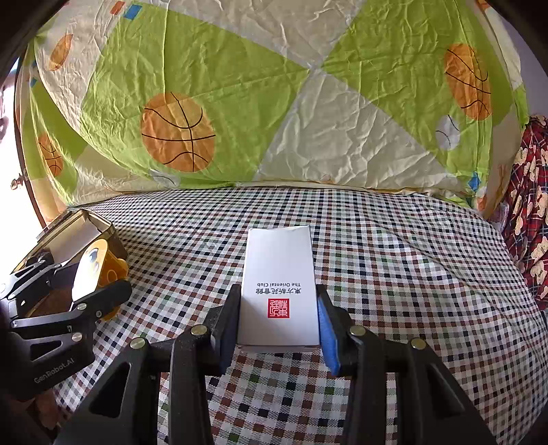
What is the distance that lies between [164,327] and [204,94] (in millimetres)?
327

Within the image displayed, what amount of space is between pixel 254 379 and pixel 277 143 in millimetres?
314

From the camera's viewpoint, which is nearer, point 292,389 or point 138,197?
point 292,389

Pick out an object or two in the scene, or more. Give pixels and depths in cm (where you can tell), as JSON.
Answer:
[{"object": "tin", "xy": [102, 226]}, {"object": "yellow case", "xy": [88, 270]}, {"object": "red seal", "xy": [278, 308], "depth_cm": 10.3}]

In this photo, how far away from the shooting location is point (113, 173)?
0.383 m

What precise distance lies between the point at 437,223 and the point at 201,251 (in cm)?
34.2

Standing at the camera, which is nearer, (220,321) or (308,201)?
(220,321)

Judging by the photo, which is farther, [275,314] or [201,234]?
[201,234]

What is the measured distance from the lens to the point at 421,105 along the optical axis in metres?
0.234

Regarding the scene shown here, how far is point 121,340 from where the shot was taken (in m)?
0.141

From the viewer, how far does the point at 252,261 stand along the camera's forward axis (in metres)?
0.121

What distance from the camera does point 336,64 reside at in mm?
225

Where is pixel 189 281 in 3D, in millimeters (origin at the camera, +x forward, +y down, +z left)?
(208, 49, 93)

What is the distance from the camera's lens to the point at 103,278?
0.115 m

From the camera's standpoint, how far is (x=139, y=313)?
17.0 cm

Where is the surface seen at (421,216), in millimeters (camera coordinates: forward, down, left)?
(273, -30, -227)

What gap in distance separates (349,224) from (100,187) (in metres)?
0.593

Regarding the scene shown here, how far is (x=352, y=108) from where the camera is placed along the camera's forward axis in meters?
0.264
